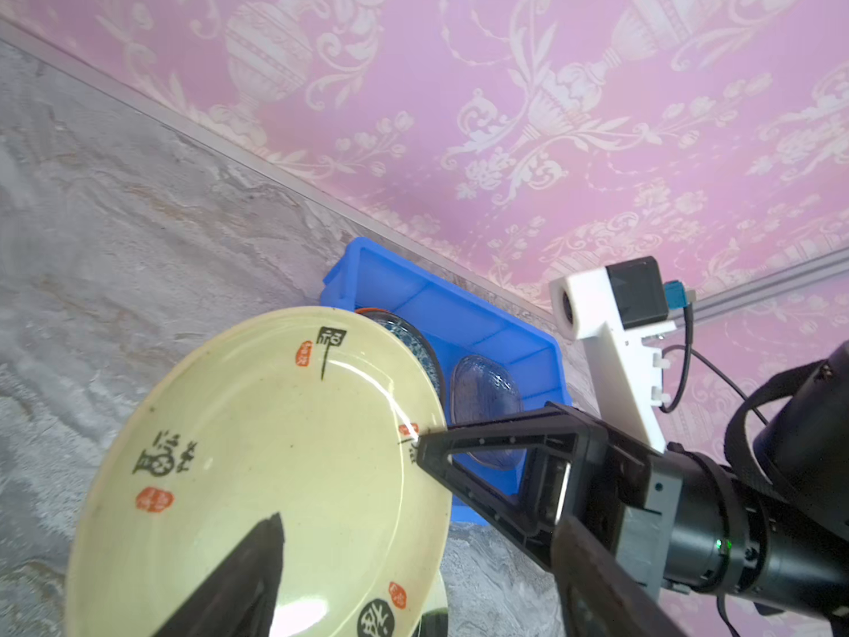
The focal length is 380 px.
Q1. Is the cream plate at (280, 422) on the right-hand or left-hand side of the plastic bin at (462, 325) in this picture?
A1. left

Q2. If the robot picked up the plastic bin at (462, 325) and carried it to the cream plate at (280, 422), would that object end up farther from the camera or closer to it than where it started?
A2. closer

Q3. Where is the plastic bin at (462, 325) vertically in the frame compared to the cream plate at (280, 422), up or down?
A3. up

